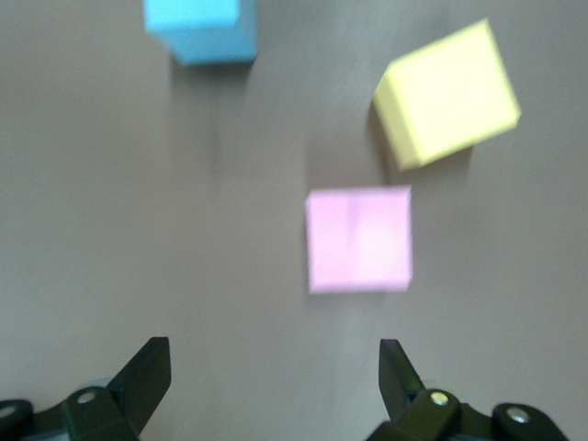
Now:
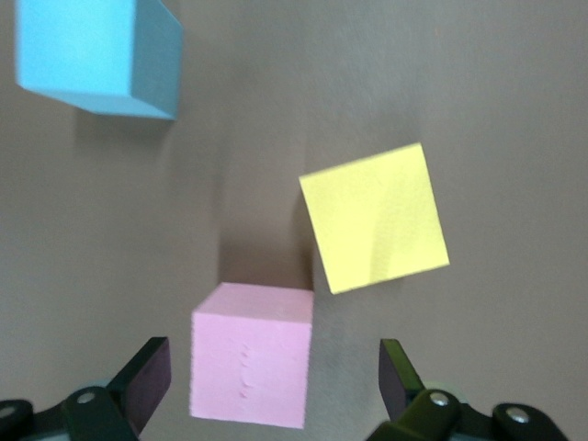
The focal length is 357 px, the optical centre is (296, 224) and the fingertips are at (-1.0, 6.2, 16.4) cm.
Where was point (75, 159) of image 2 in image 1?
[172, 106]
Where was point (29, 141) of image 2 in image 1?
[131, 96]
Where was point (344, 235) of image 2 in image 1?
[428, 107]
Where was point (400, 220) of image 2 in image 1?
[474, 87]
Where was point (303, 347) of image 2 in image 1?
[404, 211]
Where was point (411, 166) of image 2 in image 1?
[480, 40]
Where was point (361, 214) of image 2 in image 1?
[441, 87]
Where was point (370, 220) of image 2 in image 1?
[449, 90]
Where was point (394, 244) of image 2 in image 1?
[470, 108]
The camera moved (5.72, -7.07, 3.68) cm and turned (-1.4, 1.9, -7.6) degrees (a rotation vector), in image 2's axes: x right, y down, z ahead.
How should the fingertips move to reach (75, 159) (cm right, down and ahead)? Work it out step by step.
In image 1: (172, 106)
Lens distortion: small
Without the rotation = (172, 106) rotated by (1.4, -1.9, 7.6) degrees = (175, 78)
Disparity in x = 175 - 75 = 100 px
Pixels from centre = 175 - 296 = -121 px
Depth = (focal length · move right - pixels from centre · move ahead) / disparity = (357 · 5.72 - (-121) · 3.68) / 100 = (2042.04 - (-445.28)) / 100 = 2487.32 / 100 = 24.9 cm
Right of the camera ≈ -15.6 cm
Down from the camera ≈ -4.6 cm
Offset = (right, down, depth) - fingertips = (-15.6, -4.6, 24.9) - (-1.0, 6.2, 16.4) = (-14.6, -10.8, 8.5) cm
Between the fingers? no
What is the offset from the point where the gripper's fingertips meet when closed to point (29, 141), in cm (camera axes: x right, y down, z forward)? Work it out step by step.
In image 1: (131, 96)
Lens distortion: small
Without the rotation = (131, 96) rotated by (1.4, -1.9, 7.6) degrees = (134, 62)
Disparity in x = 134 - 29 = 105 px
Pixels from centre = 134 - 296 = -162 px
Depth = (focal length · move right - pixels from centre · move ahead) / disparity = (357 · 5.72 - (-162) · 3.68) / 105 = (2042.04 - (-596.16)) / 105 = 2638.2 / 105 = 25.1 cm
Right of the camera ≈ -19.0 cm
Down from the camera ≈ -5.9 cm
Offset = (right, down, depth) - fingertips = (-19.0, -5.9, 25.1) - (-1.0, 6.2, 16.4) = (-18.0, -12.1, 8.7) cm
Between the fingers? no
